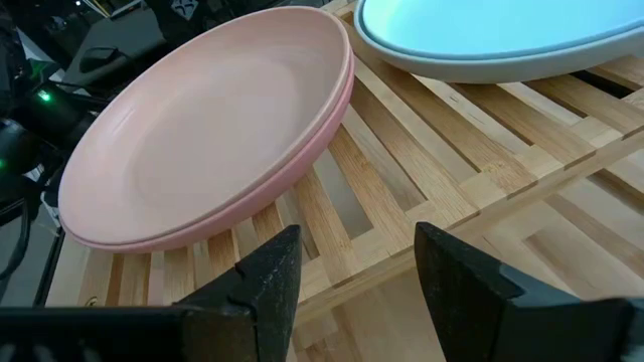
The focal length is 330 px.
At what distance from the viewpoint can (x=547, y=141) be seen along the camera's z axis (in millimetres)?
144

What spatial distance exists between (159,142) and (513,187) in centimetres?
21.7

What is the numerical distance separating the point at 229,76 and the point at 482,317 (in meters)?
0.23

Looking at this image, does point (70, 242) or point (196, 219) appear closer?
point (196, 219)

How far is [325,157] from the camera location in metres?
0.19

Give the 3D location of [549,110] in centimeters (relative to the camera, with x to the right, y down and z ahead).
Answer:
(10.9, -3.5, 15.8)

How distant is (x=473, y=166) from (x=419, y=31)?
0.11m

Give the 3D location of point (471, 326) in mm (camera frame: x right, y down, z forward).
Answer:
(32, 32, 71)

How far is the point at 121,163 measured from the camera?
221 millimetres

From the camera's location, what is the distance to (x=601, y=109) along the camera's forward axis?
145 mm

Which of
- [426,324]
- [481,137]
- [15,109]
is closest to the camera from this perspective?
[481,137]

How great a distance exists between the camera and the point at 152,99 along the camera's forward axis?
0.821ft

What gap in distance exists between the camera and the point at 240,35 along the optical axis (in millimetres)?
247

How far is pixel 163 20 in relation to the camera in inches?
20.41

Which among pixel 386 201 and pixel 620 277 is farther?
pixel 620 277

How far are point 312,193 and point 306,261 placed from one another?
37 mm

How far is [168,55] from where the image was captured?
0.26 m
